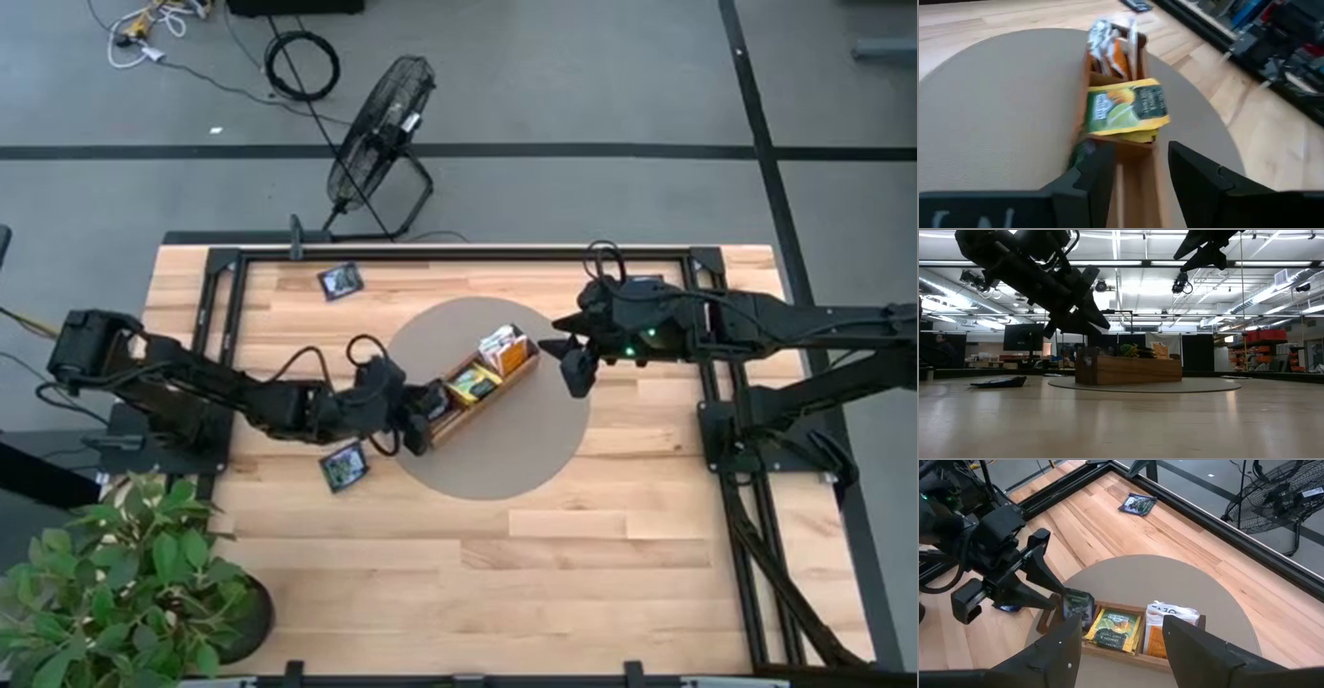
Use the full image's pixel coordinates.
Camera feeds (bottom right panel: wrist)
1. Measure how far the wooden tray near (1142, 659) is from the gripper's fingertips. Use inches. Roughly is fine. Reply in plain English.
It measures 8 inches.
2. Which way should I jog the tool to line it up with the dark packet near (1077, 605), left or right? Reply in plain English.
Left, that's it.
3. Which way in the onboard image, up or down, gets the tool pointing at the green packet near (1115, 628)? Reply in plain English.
Move down in the image.
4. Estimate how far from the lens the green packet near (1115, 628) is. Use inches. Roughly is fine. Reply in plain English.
It's about 13 inches away.
